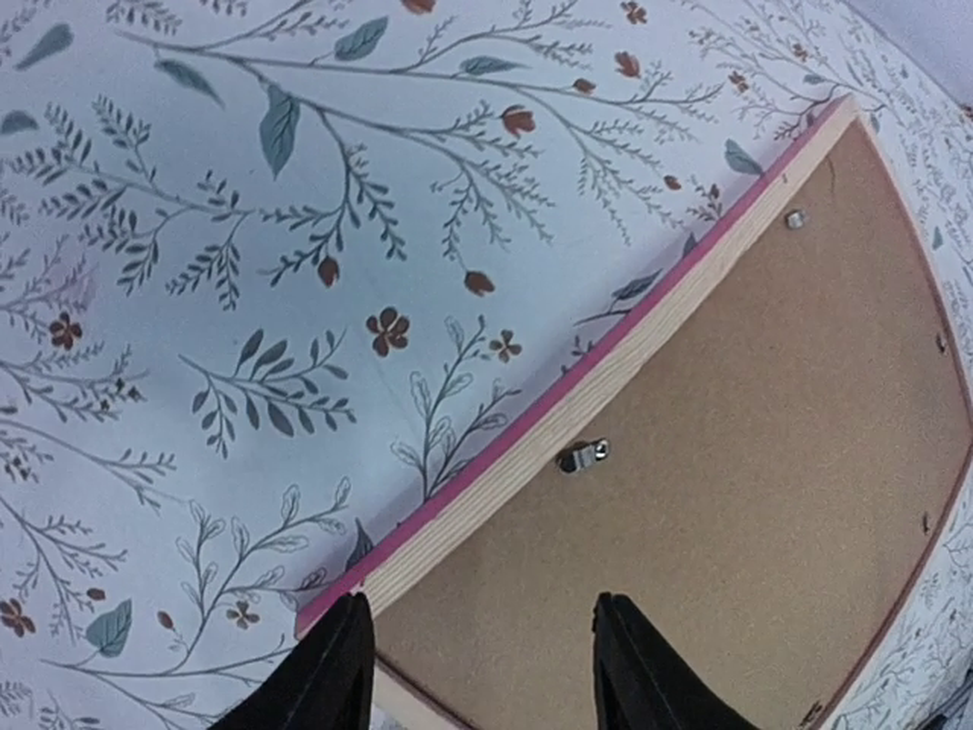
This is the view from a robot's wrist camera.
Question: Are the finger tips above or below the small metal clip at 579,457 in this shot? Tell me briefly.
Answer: In the shot, the finger tips are below the small metal clip at 579,457.

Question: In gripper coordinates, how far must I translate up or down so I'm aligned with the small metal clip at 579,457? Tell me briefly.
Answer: It's 2.9 cm down in the gripper's frame.

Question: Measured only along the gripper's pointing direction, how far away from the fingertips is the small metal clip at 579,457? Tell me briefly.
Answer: Approximately 9.5 cm.

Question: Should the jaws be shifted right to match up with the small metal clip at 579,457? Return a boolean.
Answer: True

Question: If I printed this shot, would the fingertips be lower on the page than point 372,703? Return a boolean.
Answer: False.

